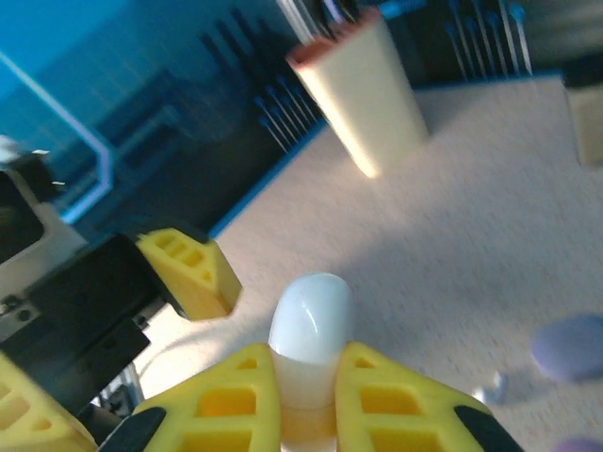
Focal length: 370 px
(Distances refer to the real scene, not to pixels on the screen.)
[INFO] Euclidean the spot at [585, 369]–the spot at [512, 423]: 6.4cm
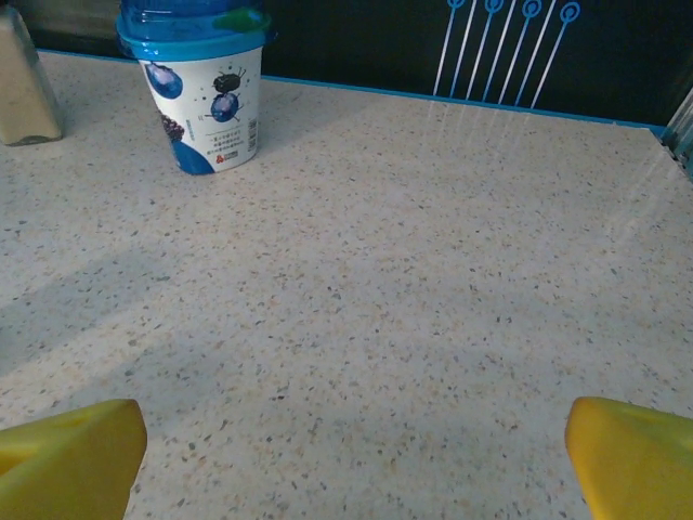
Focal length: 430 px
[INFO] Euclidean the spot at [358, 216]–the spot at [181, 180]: 13.4cm
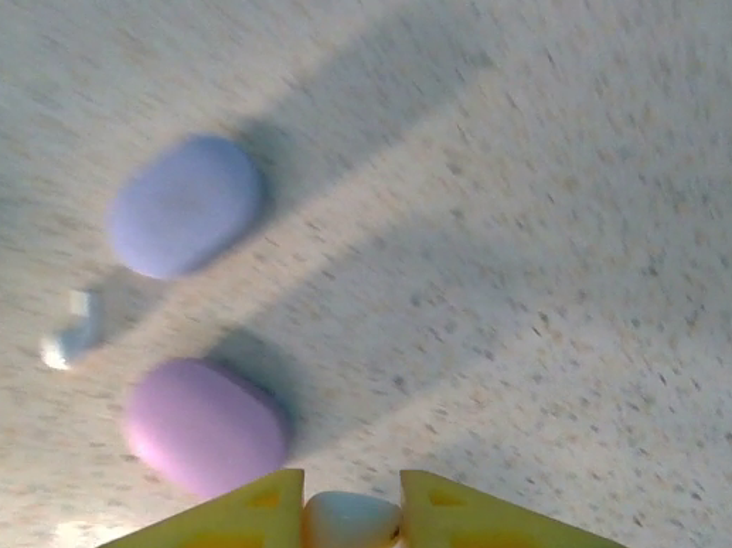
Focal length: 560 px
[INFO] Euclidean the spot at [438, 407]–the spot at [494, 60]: 13.6cm
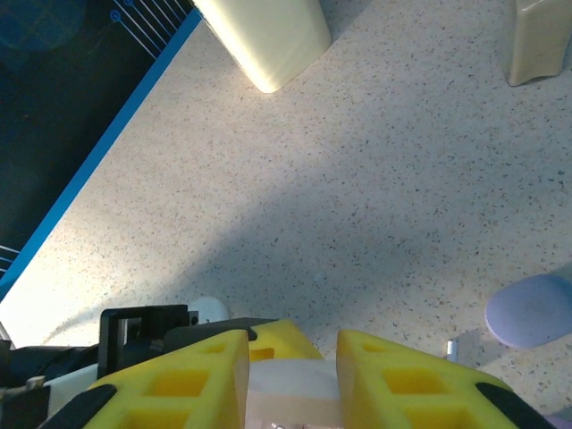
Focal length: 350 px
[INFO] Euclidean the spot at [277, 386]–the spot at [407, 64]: 39.1cm
